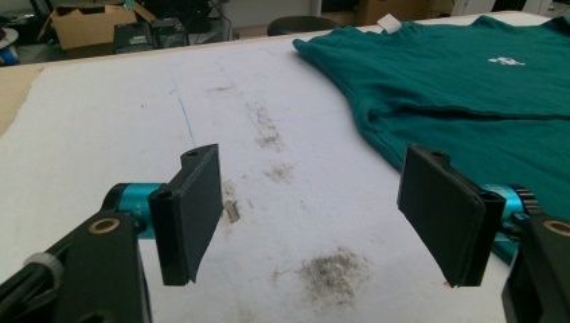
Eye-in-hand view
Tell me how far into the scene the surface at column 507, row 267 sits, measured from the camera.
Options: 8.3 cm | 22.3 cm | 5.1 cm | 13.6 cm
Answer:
13.6 cm
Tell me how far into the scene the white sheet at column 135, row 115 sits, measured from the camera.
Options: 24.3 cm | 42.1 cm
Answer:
24.3 cm
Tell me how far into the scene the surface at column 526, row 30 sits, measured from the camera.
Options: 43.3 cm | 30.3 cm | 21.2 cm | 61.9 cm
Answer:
43.3 cm
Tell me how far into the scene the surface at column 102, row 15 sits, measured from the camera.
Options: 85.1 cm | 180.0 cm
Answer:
180.0 cm
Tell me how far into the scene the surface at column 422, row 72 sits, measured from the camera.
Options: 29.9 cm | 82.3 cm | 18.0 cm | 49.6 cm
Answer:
29.9 cm
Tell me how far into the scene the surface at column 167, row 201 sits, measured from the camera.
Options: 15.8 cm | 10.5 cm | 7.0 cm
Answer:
7.0 cm
